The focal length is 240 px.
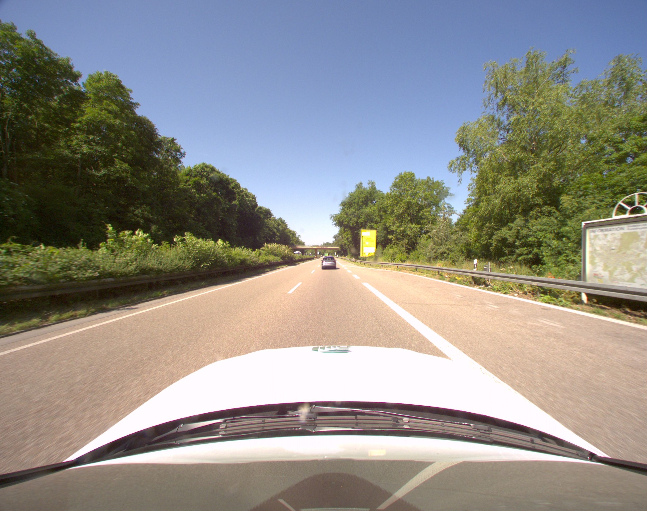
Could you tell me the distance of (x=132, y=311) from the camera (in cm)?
679

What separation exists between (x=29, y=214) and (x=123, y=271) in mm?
18366

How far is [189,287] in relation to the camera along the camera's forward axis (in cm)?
1108

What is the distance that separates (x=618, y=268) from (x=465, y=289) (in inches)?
186

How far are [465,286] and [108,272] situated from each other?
13995 millimetres

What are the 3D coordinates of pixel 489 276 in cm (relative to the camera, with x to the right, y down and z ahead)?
(737, 100, 1105)

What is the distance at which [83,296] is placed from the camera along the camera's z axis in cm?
727

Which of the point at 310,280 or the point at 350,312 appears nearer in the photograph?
the point at 350,312

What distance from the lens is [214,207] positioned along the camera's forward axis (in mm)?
50722

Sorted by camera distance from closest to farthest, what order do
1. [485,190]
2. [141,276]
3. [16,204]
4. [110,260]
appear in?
[110,260], [141,276], [485,190], [16,204]

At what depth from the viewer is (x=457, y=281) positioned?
43.9ft

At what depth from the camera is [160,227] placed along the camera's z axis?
30221mm

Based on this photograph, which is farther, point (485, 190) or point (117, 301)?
point (485, 190)

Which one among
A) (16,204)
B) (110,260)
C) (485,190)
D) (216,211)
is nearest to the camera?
(110,260)

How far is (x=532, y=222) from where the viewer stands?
36.6 ft

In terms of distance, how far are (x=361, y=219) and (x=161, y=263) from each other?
41244 millimetres

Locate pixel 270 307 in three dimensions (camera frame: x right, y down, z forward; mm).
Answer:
(-1690, 1557, 7104)

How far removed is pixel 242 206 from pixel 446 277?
55.2m

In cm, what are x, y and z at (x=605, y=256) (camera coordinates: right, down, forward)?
(761, 5, 664)

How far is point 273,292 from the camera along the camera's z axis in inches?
403

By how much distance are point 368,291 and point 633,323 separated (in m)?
6.95

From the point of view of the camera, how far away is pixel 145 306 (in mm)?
7457

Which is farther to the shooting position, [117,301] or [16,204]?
[16,204]
